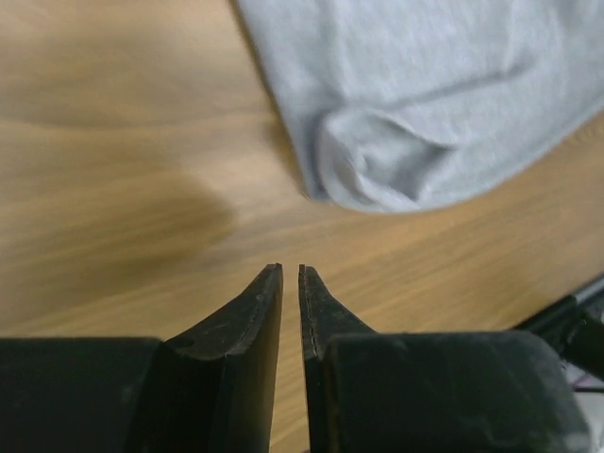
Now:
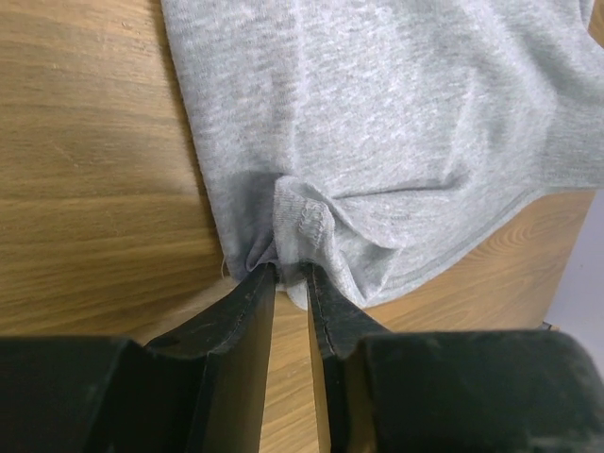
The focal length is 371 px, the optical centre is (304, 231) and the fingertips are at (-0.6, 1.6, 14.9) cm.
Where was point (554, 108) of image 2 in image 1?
out of view
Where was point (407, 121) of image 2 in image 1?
[455, 15]
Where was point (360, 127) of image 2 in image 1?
[406, 30]
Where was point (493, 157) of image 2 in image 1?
[566, 36]
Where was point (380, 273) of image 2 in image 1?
[445, 173]
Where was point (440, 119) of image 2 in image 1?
[493, 8]
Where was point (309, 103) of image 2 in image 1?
[351, 15]
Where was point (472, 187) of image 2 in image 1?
[542, 73]
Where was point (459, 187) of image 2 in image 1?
[523, 75]
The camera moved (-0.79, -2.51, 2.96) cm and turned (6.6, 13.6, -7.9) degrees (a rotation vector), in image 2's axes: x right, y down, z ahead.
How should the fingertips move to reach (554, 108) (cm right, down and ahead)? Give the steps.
In image 1: out of view, so can't triangulate
Depth by eye ≈ 26.6 cm
Right of the camera ≈ 18.2 cm
Down from the camera ≈ -9.0 cm
From the fingertips = (right, down, depth) - fingertips = (18.2, -9.0, 26.6) - (-0.6, 1.6, 14.9) = (18.8, -10.6, 11.7) cm
Is that point where the fingertips would close? no
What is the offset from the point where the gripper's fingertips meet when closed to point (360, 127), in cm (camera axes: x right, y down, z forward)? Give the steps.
In image 1: (406, 30)
Lens distortion: small, but the shift is too small to rely on once the turn is undone
Depth by eye ≈ 16.4 cm
Right of the camera = (x - centre x) × depth / focal length = (360 - 304) × 16.4 / 371 = 2.5 cm
Down from the camera = (y - centre y) × depth / focal length = (127 - 231) × 16.4 / 371 = -4.6 cm
From the fingertips = (right, down, depth) - fingertips = (2.5, -4.6, 16.4) - (-0.6, 1.6, 14.9) = (3.1, -6.2, 1.5) cm
Is that point where the fingertips would close? no
